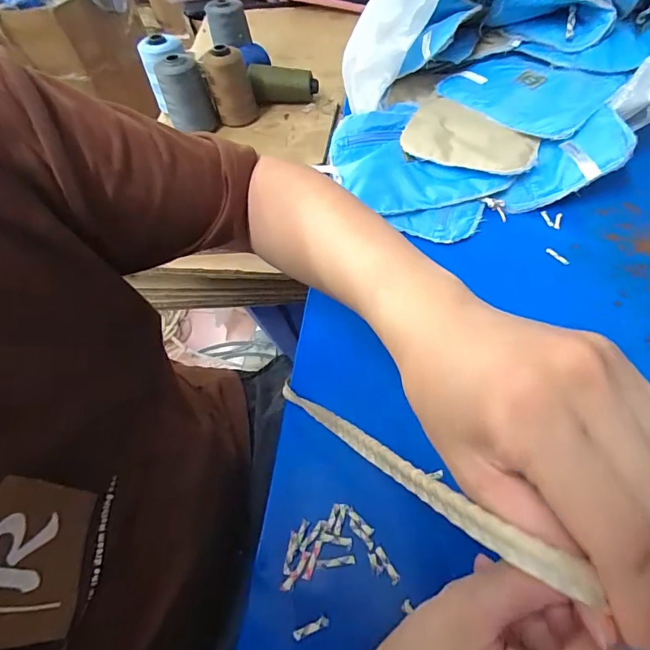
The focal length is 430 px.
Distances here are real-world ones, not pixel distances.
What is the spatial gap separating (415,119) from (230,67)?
297 mm

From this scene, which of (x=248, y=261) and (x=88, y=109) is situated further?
(x=248, y=261)

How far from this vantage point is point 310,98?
0.71m

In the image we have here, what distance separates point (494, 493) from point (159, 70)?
659mm

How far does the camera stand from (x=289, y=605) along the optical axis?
0.33 meters

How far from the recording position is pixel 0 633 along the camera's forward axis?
261mm

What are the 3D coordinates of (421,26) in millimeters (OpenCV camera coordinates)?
(128, -398, 507)

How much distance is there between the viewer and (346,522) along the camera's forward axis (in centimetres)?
34.5

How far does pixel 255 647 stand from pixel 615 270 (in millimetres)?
452

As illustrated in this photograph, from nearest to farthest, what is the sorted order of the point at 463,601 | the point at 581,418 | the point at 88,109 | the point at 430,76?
the point at 581,418 → the point at 463,601 → the point at 88,109 → the point at 430,76

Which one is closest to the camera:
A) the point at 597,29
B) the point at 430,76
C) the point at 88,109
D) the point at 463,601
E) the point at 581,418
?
the point at 581,418

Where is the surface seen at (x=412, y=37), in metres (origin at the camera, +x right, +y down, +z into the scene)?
(0.118, -0.388, 0.517)

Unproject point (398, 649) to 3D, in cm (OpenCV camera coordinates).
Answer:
(3.1, 12.3, 18.6)

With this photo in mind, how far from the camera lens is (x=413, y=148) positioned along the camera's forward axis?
1.670 feet

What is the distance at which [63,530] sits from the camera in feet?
0.96

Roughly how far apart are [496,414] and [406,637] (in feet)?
0.36

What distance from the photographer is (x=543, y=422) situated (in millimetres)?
127

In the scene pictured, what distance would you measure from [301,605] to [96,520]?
14.4 centimetres

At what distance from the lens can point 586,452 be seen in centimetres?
12.4

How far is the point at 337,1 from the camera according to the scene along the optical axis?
85.3cm

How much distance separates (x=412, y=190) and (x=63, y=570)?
44.8 cm

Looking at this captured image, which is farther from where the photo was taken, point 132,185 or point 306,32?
point 306,32
